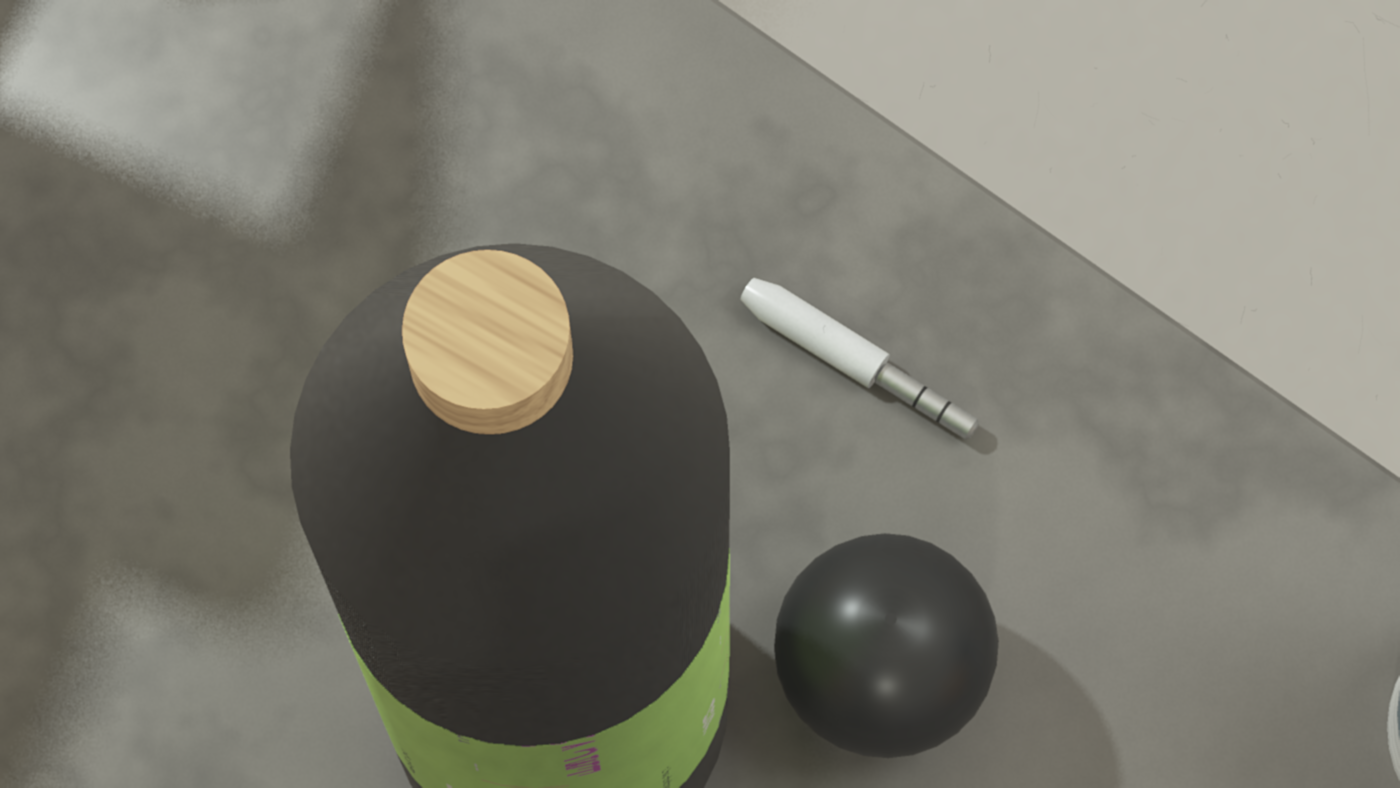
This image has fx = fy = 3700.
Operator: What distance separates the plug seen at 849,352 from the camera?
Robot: approximately 98 cm
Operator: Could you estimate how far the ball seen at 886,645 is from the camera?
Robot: approximately 91 cm
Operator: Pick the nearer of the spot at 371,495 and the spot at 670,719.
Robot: the spot at 371,495
